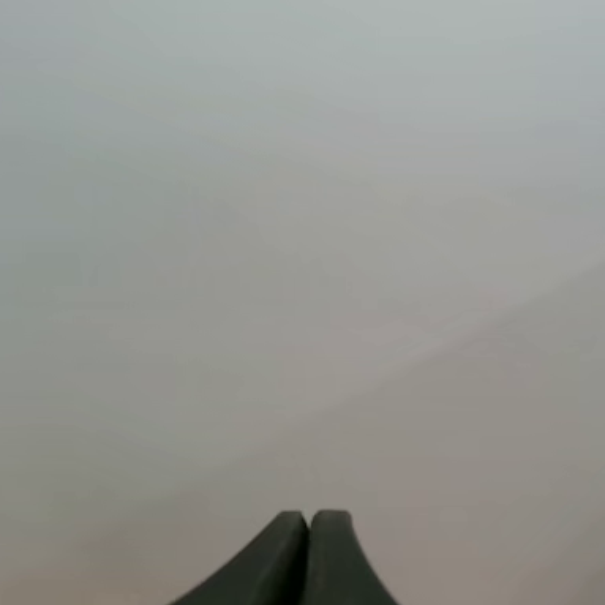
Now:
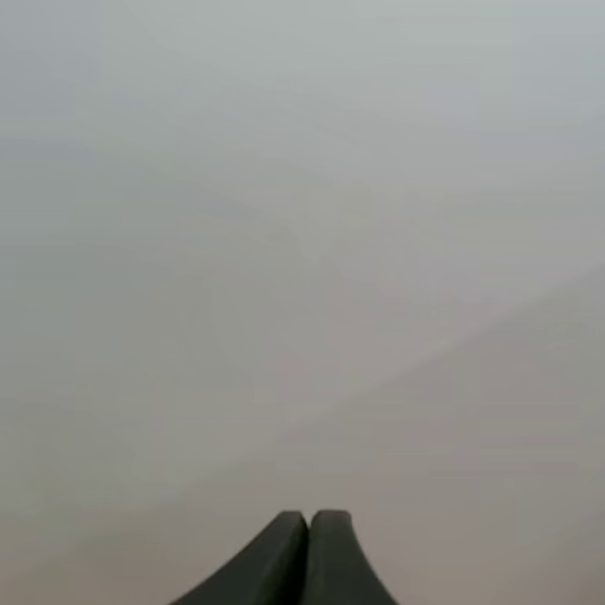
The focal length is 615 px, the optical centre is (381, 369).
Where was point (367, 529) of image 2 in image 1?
[370, 524]
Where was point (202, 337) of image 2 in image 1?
[203, 330]
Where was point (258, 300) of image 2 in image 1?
[259, 293]
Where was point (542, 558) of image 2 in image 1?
[547, 553]
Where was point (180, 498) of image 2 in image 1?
[181, 492]
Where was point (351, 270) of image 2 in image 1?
[353, 262]
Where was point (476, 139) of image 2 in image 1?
[481, 127]
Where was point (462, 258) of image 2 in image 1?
[466, 249]
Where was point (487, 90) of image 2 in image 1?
[493, 77]
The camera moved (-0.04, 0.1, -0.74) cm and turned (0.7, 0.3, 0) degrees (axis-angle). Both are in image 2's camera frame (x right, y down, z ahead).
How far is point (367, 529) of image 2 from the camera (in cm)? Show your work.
Same point in image 1: (370, 524)
Lens distortion: small
With the camera's turn undone = (370, 524) rotated by (-0.7, -0.3, 0) degrees = (367, 532)
Parallax in y = 532 − 529 = 3 px, too small to triangulate
Depth ≈ 56.5 cm
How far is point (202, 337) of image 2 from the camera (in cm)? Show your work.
Same point in image 1: (203, 330)
Lens distortion: small
With the camera's turn undone = (203, 330) rotated by (-0.7, -0.3, 0) degrees = (200, 337)
Parallax in x = 200 − 202 = -2 px, too small to triangulate
Depth ≈ 45.9 cm
